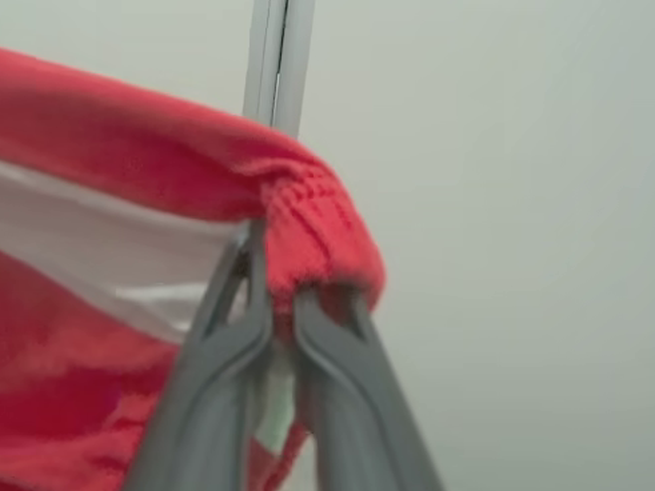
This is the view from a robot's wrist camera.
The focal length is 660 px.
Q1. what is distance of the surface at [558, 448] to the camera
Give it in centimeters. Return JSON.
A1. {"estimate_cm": 78.2}

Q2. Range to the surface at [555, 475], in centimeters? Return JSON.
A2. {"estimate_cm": 78.8}

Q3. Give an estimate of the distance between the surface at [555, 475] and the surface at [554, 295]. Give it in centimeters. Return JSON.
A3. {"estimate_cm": 21.6}

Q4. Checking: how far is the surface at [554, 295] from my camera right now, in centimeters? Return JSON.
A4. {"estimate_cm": 74.6}

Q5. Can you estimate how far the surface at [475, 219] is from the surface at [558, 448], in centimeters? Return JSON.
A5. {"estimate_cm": 28.5}

